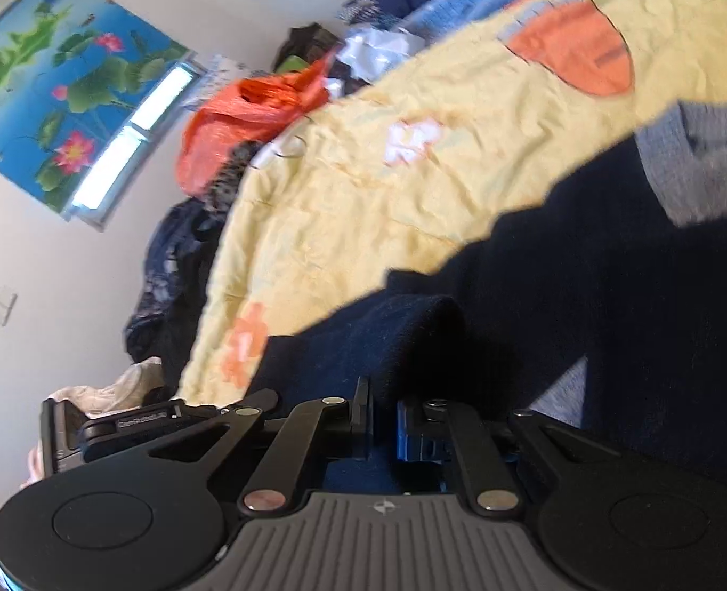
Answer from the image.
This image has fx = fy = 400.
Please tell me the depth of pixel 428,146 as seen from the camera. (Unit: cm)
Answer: About 28.0 centimetres.
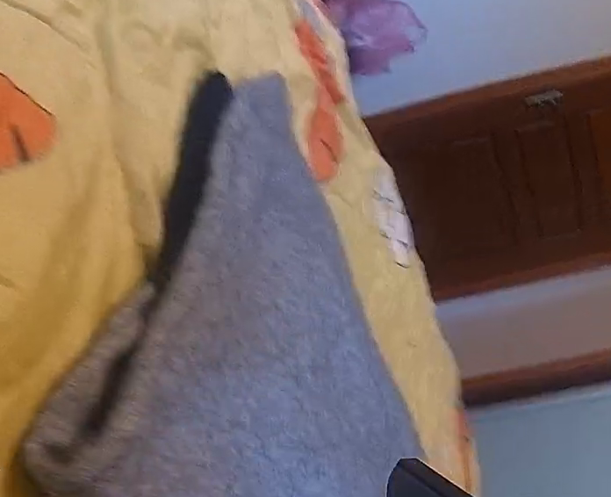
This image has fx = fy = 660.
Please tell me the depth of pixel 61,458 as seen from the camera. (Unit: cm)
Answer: About 15.0 centimetres.
